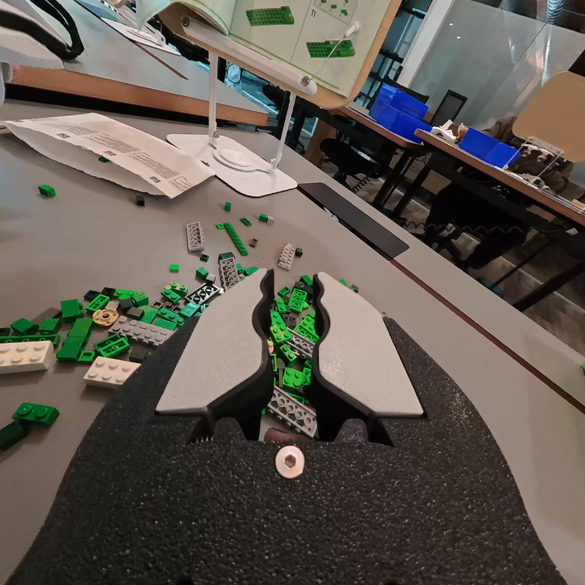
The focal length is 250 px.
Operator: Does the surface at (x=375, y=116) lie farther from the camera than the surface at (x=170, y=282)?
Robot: Yep.
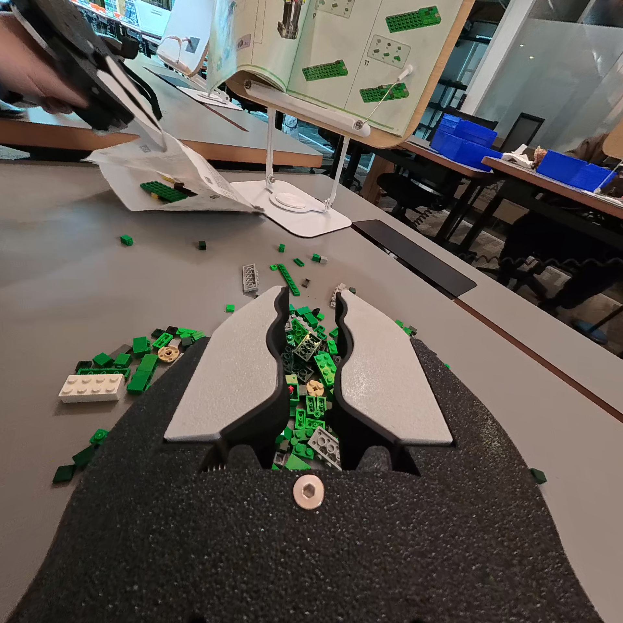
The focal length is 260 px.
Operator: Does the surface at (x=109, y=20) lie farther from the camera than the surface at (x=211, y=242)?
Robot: Yep.
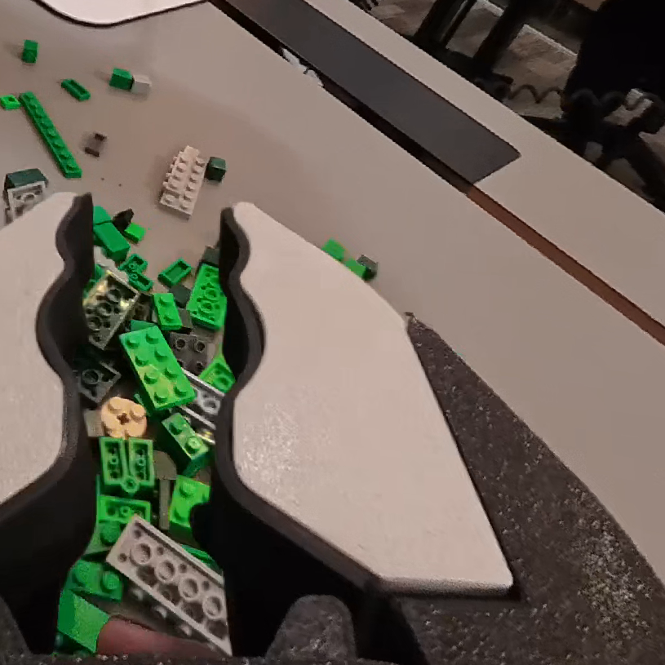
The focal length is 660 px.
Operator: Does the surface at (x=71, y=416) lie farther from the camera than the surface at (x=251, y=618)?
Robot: Nope.
